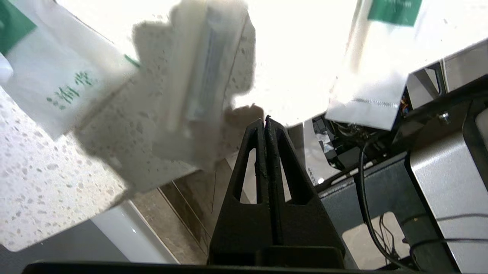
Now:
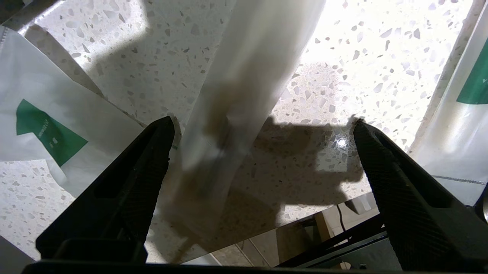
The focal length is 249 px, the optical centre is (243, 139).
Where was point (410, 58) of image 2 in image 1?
out of view
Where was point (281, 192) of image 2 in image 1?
[222, 117]
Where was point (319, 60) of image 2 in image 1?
out of view
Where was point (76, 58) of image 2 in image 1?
out of view
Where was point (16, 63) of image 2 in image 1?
out of view
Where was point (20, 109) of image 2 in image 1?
out of view
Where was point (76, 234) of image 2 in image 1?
on the gripper
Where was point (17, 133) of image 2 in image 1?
out of view
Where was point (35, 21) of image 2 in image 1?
out of view
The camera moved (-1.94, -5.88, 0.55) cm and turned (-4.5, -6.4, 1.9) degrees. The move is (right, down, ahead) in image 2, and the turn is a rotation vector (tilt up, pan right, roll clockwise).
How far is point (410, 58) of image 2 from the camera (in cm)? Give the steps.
Match in image 1: out of view, so can't triangulate
Depth by eye ≈ 11.4 cm
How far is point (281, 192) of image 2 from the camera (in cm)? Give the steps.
Match in image 1: (222, 117)
Lens distortion: small
Without the rotation = (222, 117) rotated by (4.5, 6.4, -1.9) degrees = (249, 97)
Shift in y = 97 − 192 = -95 px
Pixels from centre = 97 − 139 = -42 px
Depth = (focal length × move down − pixels from centre × move ahead) ÷ shift = (249 × (-5.88) − (-42) × 0.55) ÷ (-95) = (-1464.12 − (-23.1)) ÷ (-95) = -1441.02 ÷ (-95) = 15.2 cm
